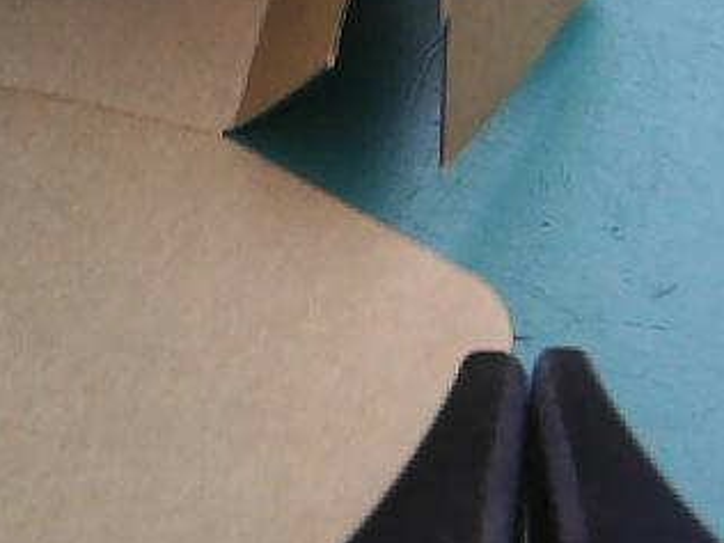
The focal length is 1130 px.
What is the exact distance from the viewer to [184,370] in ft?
1.057

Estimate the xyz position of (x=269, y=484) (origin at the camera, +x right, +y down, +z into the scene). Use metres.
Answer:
(-0.023, 0.055, 0.313)

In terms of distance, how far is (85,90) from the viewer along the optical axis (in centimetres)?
34.3

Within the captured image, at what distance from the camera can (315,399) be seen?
1.045 feet

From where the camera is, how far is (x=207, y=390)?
1.051 feet

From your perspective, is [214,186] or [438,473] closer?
[438,473]

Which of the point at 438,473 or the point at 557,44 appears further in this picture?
the point at 557,44

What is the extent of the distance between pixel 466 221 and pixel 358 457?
2.84 inches

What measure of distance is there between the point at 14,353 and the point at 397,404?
0.340ft

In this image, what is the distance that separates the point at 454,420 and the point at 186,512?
22.1 cm

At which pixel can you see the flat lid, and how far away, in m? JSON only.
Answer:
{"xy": [51, 441], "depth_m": 0.319}

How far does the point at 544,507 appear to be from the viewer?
97 millimetres

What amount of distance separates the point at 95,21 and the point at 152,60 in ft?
0.071

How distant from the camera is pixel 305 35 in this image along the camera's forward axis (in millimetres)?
301

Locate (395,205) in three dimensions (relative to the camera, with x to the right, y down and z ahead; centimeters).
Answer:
(1.0, -1.9, 33.2)

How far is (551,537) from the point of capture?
0.092m

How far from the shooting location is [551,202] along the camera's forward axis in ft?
1.082
